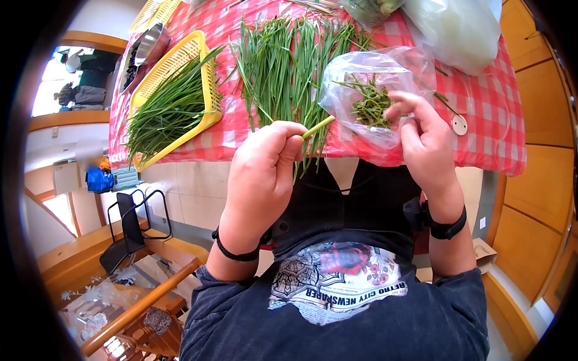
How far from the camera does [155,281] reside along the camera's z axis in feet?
5.920

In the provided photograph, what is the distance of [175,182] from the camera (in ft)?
4.394

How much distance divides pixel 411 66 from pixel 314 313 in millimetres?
437

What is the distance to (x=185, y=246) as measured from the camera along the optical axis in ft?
4.128

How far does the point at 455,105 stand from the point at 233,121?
1.463 feet

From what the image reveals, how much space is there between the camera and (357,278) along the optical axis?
0.905 ft

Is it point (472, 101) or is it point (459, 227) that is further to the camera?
point (472, 101)

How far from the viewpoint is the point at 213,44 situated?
12.55 inches

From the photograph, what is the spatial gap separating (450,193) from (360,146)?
0.549 feet

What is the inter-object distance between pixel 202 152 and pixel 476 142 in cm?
59.3

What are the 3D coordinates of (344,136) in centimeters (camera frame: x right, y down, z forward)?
(6.3, -7.3, 30.3)

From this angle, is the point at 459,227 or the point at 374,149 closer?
the point at 459,227

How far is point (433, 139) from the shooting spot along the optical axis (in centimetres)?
17.5

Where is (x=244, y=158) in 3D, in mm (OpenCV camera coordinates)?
(-60, -20, 168)

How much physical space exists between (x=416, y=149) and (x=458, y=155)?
0.176m

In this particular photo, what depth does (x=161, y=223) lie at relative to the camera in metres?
1.469

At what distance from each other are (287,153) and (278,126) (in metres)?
0.031

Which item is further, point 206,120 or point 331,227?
point 331,227

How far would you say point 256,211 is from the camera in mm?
179

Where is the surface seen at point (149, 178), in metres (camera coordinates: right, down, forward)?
(-1.668, -0.011, 1.423)

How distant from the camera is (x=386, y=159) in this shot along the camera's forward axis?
301 millimetres
